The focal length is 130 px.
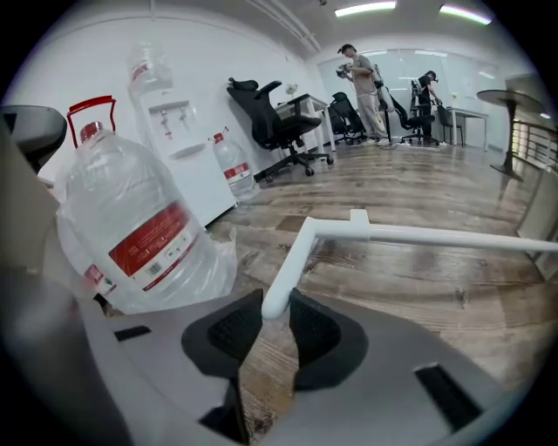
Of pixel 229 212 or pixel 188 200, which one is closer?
pixel 188 200

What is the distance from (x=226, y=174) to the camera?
810mm

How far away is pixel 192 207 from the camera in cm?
62.1

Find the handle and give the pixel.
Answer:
(418,235)

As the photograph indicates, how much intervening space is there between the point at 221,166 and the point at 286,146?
673mm

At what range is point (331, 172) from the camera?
2.918ft

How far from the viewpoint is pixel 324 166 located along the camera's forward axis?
1.079 metres

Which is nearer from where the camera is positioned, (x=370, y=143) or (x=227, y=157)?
(x=227, y=157)

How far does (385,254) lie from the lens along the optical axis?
9.95 inches

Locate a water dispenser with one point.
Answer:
(178, 131)

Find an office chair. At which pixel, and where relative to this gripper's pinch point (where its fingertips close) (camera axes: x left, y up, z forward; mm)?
[275, 123], offset (21, 847, 753)

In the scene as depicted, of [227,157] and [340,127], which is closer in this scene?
[227,157]

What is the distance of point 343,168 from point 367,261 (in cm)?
87.5

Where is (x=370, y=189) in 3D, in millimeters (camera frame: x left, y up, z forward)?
(-422, 170, 519)

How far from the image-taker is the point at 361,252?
285mm

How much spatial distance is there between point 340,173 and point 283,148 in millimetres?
634

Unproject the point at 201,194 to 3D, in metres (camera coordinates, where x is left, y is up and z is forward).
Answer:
(0.424, 0.176, 0.657)

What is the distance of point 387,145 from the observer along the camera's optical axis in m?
1.437

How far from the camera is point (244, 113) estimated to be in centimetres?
109.1

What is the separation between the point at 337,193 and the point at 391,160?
75.3 centimetres
